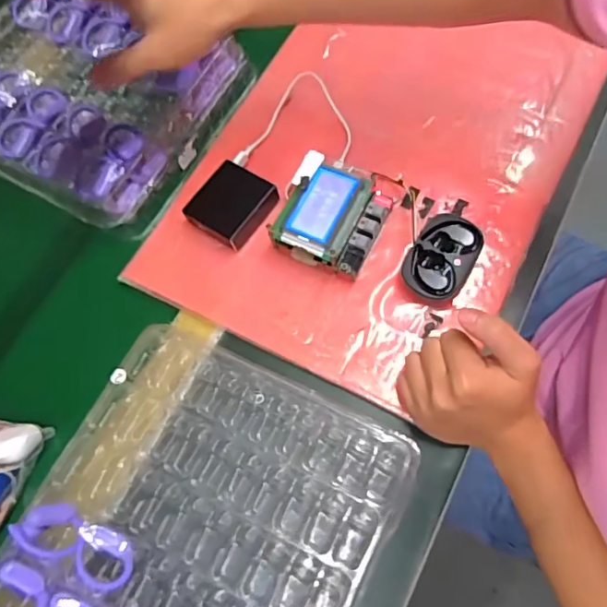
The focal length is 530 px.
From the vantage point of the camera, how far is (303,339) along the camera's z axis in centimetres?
49.5

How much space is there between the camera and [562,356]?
0.516m

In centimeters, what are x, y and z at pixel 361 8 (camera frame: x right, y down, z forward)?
(4.8, -24.0, 42.6)

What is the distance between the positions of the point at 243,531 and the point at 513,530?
32.4 cm

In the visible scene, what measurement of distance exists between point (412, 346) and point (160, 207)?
1.004 feet

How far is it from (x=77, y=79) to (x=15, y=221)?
17.3 cm

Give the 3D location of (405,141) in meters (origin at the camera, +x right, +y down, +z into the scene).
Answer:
(0.112, -0.174, 0.561)

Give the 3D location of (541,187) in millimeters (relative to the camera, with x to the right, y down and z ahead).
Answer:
(242, -117, 519)

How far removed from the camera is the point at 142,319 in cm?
53.5

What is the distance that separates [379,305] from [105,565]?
30.8 centimetres

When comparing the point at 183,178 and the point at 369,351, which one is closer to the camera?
the point at 369,351

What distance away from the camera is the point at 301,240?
1.595 ft

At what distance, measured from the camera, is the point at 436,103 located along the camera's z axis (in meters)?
0.574

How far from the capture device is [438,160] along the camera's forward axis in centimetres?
54.9

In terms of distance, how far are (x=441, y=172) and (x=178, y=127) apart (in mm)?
284

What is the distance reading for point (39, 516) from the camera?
0.405 meters

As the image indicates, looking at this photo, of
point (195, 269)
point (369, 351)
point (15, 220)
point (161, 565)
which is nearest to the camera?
point (161, 565)

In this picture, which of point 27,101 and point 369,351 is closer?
point 369,351

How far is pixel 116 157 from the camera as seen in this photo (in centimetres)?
52.5

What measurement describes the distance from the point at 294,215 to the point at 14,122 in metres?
0.304

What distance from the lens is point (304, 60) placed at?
60.3 centimetres

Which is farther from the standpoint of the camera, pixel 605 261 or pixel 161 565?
pixel 605 261

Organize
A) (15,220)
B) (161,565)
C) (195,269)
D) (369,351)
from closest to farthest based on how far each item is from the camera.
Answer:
1. (161,565)
2. (369,351)
3. (195,269)
4. (15,220)
